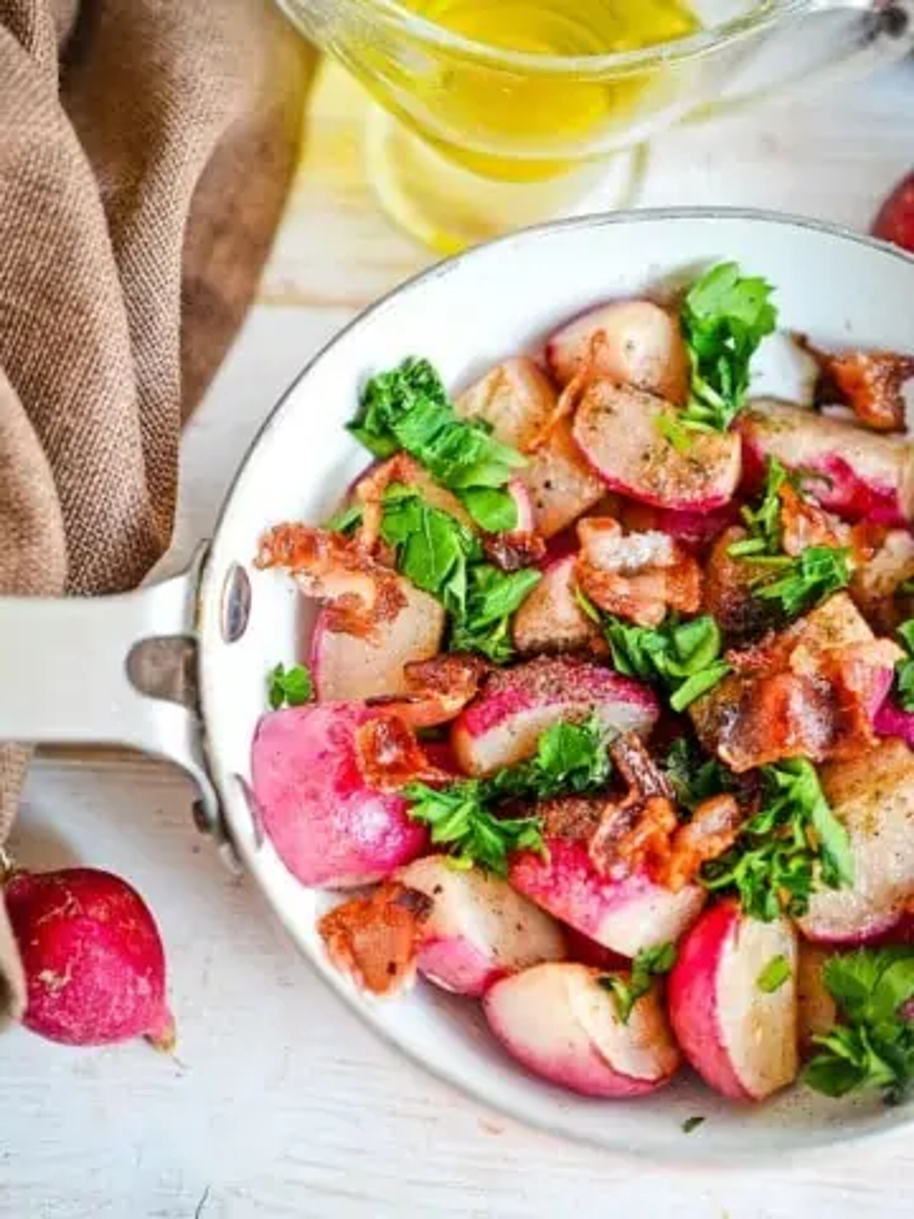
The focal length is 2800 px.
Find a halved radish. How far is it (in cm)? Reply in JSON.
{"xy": [737, 1004], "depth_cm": 41.6}
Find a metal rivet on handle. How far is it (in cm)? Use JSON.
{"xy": [237, 603], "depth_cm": 43.7}
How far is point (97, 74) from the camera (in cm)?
49.2
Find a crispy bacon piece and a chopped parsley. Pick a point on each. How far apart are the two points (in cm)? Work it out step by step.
Crispy bacon piece: at (801, 692), depth ≈ 43.0 cm
Chopped parsley: at (524, 780), depth ≈ 43.2 cm
Gap across the image ≈ 4.5 cm
Depth gap = 43.2 - 43.0 = 0.2 cm
Total distance = √(gap across the image² + depth gap²) = √(4.5² + 0.2²) = 4.5 cm
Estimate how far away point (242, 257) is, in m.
0.506
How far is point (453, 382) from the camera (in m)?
0.470
